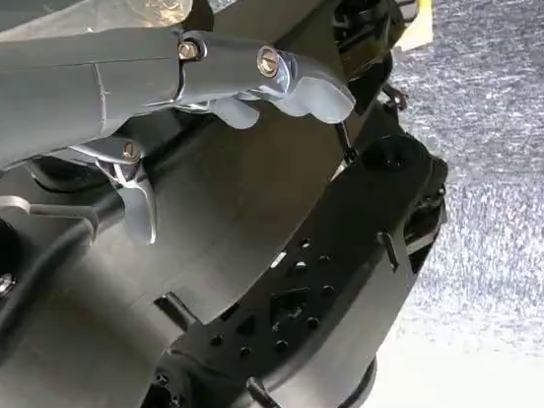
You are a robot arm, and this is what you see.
**Tell me the distance from the viewpoint to the surface at 521,34.**
~62 centimetres

**Tell me the distance from the viewpoint to the surface at 465,44.**
~65 centimetres

**Tell me the distance from the viewpoint to the surface at 75,210.**
~17 centimetres

